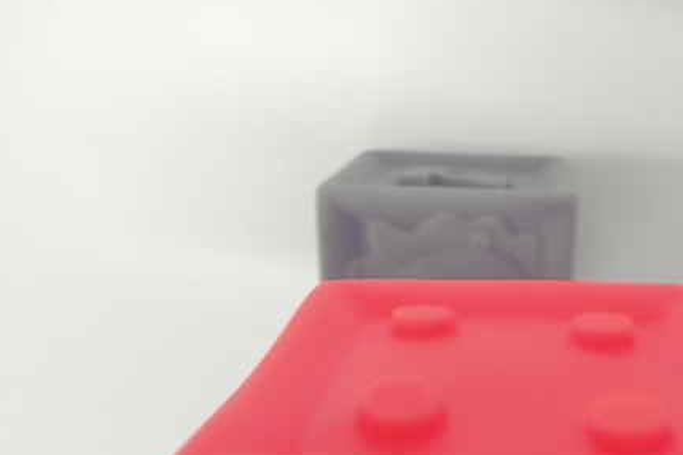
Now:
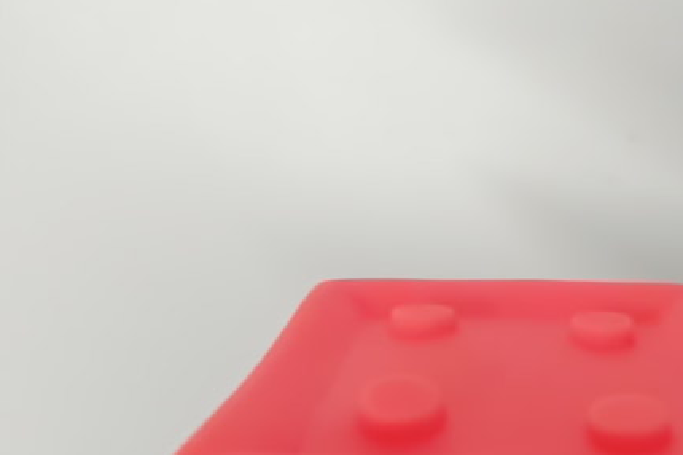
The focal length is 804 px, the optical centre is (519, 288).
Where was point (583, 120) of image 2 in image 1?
out of view
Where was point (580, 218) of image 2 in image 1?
out of view
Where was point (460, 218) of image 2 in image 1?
out of view
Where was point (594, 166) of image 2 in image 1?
out of view
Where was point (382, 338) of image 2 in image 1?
moved
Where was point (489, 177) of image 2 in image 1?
out of view
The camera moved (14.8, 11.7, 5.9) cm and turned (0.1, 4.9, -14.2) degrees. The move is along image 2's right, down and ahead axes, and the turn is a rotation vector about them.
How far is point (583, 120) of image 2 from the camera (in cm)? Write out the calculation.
Match in image 1: out of view, so can't triangulate
Depth by eye ≈ 19.0 cm
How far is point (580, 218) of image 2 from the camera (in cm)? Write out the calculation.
Match in image 1: out of view, so can't triangulate
Depth by eye ≈ 19.6 cm
